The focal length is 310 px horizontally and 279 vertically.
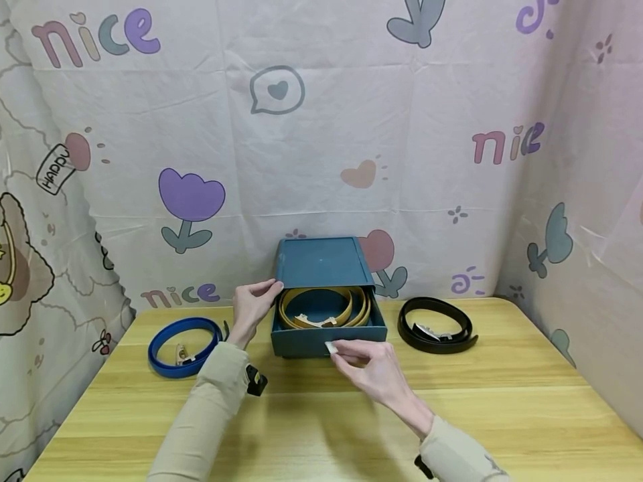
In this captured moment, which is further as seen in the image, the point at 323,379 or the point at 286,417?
the point at 323,379

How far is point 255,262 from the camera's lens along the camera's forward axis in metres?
0.776

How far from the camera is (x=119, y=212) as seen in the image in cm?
65.9

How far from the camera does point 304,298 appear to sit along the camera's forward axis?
0.644 meters

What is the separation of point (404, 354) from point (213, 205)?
563mm

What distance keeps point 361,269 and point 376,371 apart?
24.3 centimetres

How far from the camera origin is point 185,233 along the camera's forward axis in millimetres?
711

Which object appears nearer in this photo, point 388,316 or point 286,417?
point 286,417

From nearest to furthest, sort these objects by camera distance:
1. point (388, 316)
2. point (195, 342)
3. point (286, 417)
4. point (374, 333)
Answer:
point (374, 333) < point (286, 417) < point (195, 342) < point (388, 316)

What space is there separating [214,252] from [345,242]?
0.320 m

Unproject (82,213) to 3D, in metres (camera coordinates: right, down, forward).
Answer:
(-0.522, -0.067, 0.643)

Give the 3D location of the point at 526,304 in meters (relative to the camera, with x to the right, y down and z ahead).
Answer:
(0.546, 0.191, 0.873)

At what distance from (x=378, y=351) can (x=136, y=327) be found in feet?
2.083

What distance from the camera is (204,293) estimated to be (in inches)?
31.77

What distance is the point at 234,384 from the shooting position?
15.88 inches

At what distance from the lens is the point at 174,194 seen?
0.659m

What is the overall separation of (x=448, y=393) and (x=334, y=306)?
27.5cm

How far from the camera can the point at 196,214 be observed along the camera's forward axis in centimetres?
68.8

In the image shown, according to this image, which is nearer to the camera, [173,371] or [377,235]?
[173,371]

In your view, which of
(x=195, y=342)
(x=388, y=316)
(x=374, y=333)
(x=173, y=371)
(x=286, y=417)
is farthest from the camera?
(x=388, y=316)

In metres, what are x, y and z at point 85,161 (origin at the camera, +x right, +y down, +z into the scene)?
(-0.474, -0.177, 0.591)

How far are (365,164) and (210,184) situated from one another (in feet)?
1.115

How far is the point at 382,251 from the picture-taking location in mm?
788
